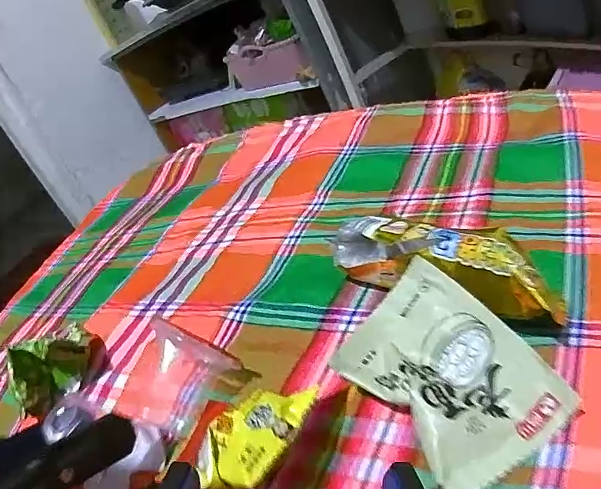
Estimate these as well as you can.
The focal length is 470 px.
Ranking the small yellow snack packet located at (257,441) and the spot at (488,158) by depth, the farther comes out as the spot at (488,158).
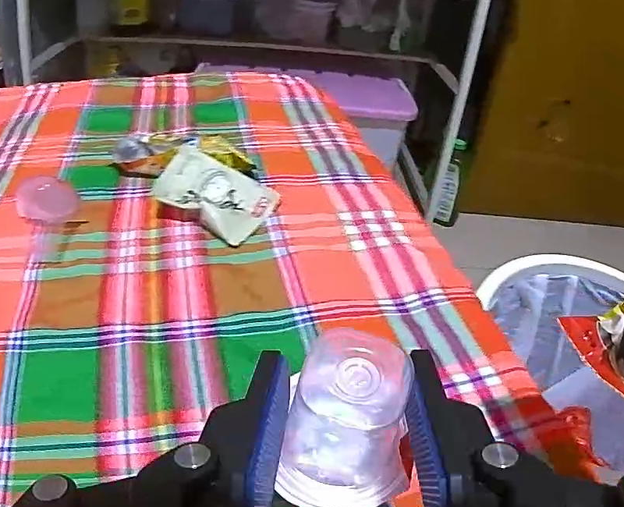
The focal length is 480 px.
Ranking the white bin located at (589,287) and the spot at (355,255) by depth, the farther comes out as the white bin located at (589,287).
